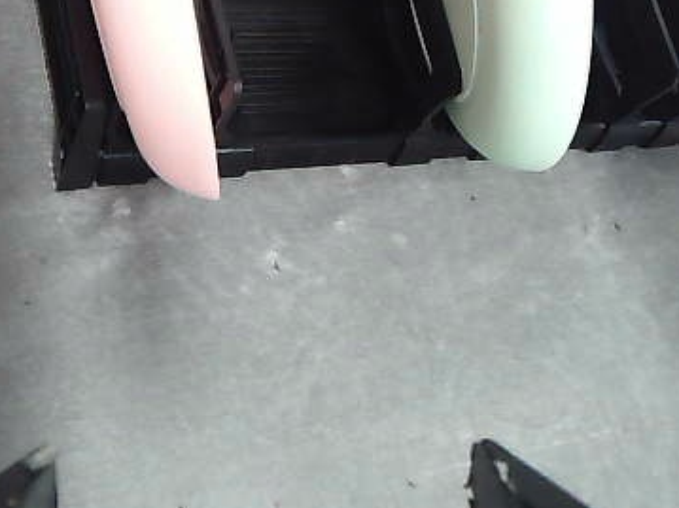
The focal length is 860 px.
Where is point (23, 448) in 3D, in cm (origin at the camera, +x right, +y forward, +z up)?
(-12.7, 33.7, -7.9)

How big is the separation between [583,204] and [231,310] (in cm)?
22.5

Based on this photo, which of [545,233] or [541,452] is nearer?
[541,452]

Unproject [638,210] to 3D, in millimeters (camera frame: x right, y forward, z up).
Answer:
(174, 522, 25)

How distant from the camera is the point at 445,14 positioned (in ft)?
1.266

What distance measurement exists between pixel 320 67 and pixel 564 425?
224mm

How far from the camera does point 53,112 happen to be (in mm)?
385

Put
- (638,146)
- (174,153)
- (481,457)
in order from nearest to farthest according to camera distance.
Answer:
(481,457) < (174,153) < (638,146)

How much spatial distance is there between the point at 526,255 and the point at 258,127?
0.164 m

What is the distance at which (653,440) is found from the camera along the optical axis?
0.473m

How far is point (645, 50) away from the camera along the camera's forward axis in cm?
46.9

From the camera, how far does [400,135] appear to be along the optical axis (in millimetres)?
433

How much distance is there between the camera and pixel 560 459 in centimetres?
44.5

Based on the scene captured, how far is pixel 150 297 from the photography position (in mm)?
379

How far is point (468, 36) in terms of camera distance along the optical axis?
360 millimetres

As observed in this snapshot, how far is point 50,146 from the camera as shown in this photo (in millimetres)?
380

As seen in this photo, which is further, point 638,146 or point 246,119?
point 638,146

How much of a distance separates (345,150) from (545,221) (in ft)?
0.426

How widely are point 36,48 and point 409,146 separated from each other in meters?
0.187

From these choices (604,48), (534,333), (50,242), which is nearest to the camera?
(50,242)

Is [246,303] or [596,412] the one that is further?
[596,412]

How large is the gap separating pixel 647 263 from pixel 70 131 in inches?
13.29

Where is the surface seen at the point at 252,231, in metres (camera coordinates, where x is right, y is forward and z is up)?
(-0.042, 0.411, 0.011)
